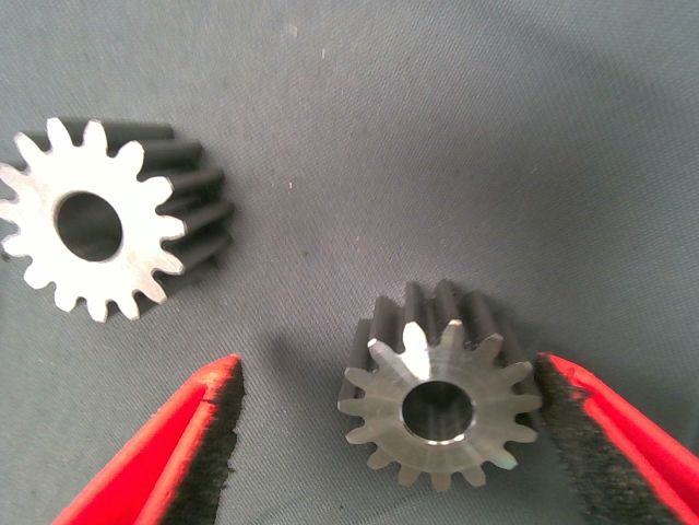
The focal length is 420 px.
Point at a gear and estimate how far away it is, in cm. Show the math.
Location: (438, 404)
Edges: (374, 314), (484, 462)
Apparent size = sqrt((484 - 374)**2 + (462 - 314)**2) = 184 px
Real size ~ 3.8 cm
Distance from the camera = focal length * real size / apparent size = 420 * 3.8 / 184 = 8.7 cm
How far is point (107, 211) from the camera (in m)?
0.092
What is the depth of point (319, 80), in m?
0.092
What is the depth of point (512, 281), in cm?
10.0
